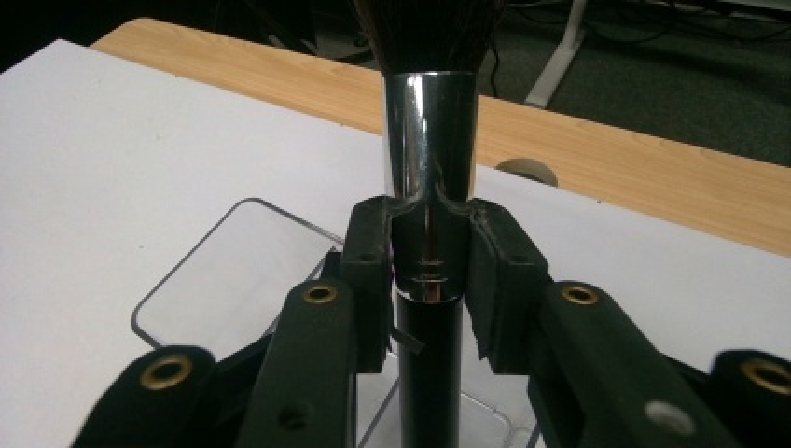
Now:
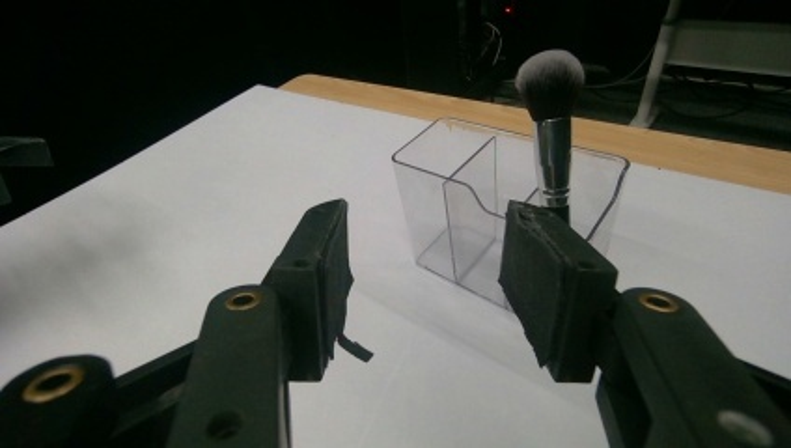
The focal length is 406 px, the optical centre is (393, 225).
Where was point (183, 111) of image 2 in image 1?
out of view
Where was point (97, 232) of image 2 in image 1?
out of view
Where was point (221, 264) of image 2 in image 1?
out of view
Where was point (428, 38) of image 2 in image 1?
out of view
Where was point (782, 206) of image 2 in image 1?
[752, 267]
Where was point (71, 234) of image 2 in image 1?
out of view
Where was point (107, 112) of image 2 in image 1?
out of view
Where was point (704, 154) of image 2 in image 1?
[650, 160]
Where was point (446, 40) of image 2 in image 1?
out of view
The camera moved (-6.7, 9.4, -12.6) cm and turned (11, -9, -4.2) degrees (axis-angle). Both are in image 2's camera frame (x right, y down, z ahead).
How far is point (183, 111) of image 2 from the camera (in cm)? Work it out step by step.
Same point in image 1: out of view, so can't triangulate
Depth ≈ 91.9 cm
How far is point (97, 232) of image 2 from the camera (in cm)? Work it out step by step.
Same point in image 1: out of view, so can't triangulate
Depth ≈ 44.4 cm
